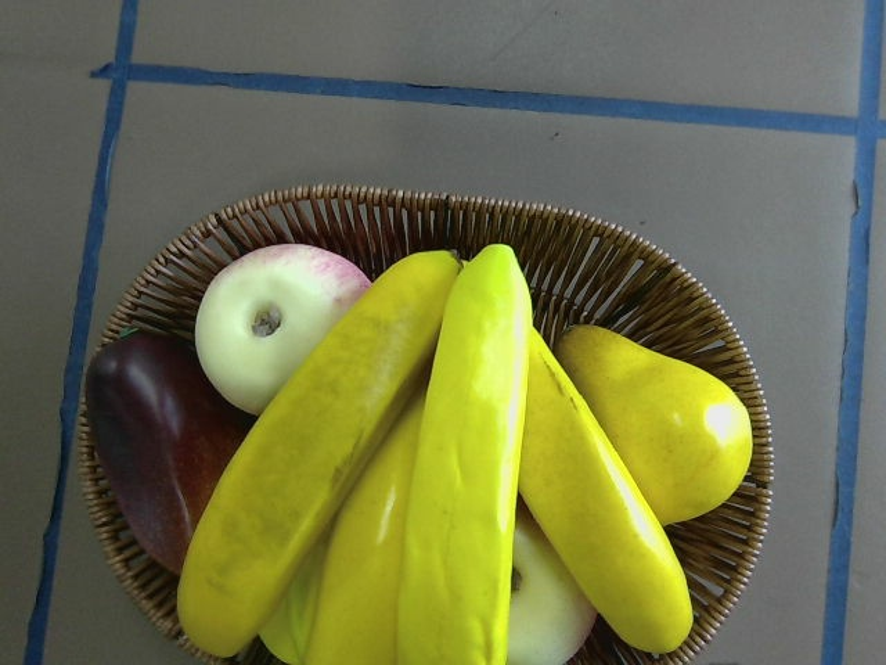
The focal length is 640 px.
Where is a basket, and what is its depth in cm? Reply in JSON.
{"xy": [591, 270], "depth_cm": 30.6}
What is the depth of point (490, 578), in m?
0.20
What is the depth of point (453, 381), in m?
0.21
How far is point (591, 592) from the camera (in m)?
0.23
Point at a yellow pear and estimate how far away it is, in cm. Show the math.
Position in the image: (674, 423)
Opposite edges: (622, 336), (725, 500)
Apparent size = √((725 - 622)² + (500 - 336)²) = 194 px
Physical size ≈ 7.8 cm
Depth = focal length × physical size / apparent size = 640 × 7.8 / 194 = 25.7 cm
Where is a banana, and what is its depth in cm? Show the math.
Position in the image: (299, 460)
Opposite edges: (188, 635), (435, 251)
Apparent size = √((435 - 188)² + (635 - 251)²) = 457 px
Physical size ≈ 17.0 cm
Depth = focal length × physical size / apparent size = 640 × 17.0 / 457 = 23.8 cm
